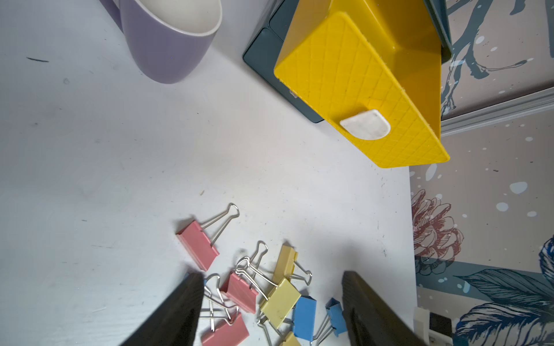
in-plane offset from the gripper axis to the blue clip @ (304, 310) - 0.047 m right; 0.227 m down
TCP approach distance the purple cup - 0.128 m
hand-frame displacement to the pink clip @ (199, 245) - 0.088 m left; 0.090 m down; 0.103 m forward
